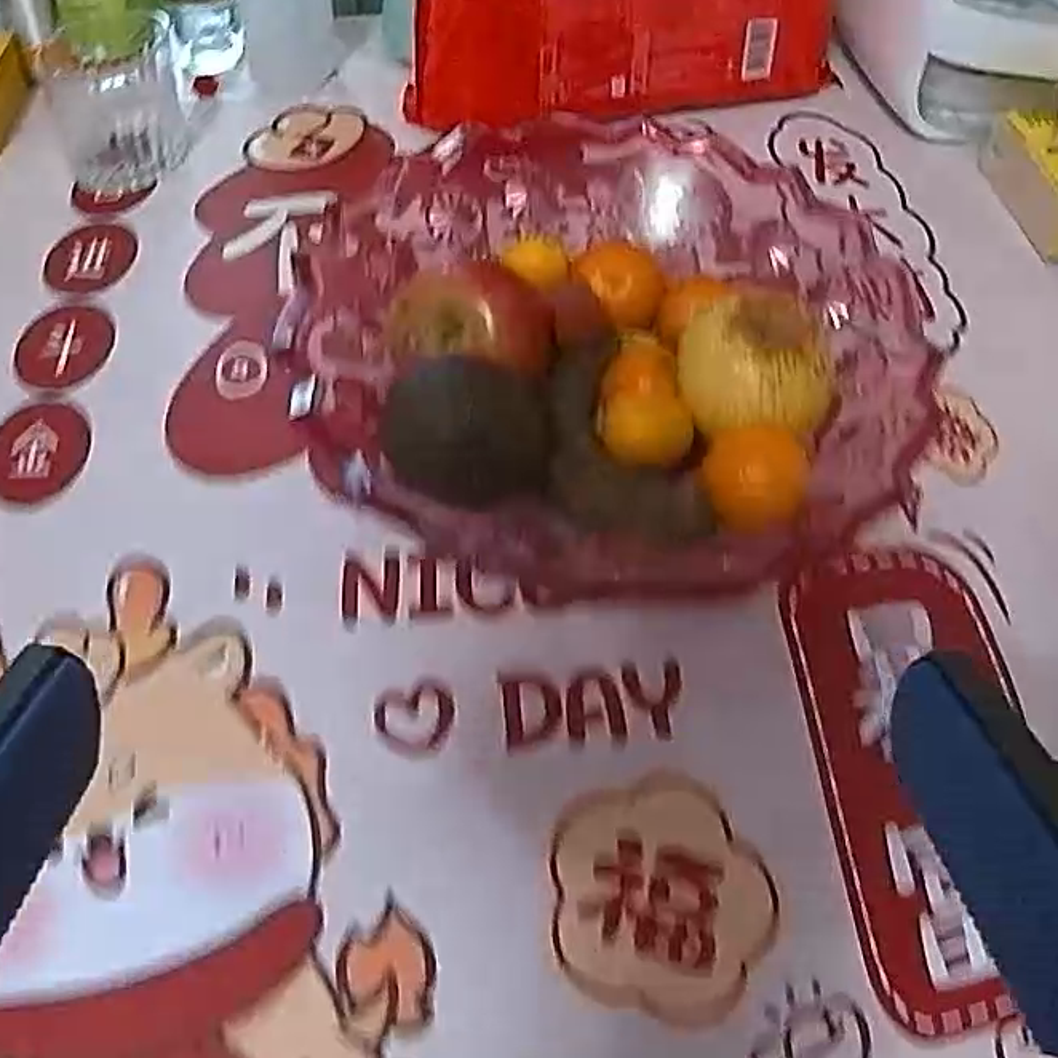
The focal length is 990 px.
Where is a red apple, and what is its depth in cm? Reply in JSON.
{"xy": [485, 314], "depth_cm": 37.9}
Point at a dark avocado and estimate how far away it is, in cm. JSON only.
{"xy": [467, 435], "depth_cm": 33.1}
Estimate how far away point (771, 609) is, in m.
0.378
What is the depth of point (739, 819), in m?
0.320
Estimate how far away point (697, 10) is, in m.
0.550
